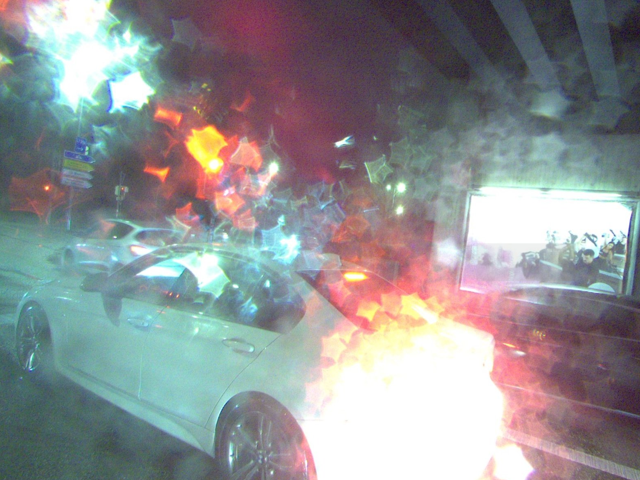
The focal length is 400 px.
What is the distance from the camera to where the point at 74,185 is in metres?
25.6

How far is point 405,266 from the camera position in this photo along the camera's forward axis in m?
13.8

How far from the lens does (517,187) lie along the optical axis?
957cm

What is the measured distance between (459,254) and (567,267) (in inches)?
102

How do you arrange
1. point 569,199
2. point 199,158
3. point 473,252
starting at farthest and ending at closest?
point 199,158, point 473,252, point 569,199

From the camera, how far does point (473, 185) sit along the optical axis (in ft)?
34.9

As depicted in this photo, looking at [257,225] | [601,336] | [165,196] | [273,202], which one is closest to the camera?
[601,336]

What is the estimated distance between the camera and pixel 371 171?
3669 cm

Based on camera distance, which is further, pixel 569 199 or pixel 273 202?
pixel 273 202

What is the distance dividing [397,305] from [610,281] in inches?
326

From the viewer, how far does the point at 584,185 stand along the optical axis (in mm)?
9287

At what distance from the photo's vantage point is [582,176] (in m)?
9.29

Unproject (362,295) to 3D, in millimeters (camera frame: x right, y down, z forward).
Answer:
(302, 374, 2802)

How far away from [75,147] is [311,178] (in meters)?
14.6

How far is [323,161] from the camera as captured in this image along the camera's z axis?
29.2 metres

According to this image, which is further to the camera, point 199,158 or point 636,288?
point 199,158

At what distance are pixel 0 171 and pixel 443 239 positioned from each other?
63.8 m

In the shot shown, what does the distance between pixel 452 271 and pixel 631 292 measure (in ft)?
13.3

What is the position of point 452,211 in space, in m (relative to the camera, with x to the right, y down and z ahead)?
(3.66, -0.76, 10.96)

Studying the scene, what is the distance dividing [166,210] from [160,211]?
8.68 feet

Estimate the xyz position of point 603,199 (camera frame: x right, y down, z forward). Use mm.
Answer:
(6523, -904, 8897)

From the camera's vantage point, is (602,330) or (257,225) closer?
(602,330)

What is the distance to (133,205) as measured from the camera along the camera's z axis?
54.0 meters
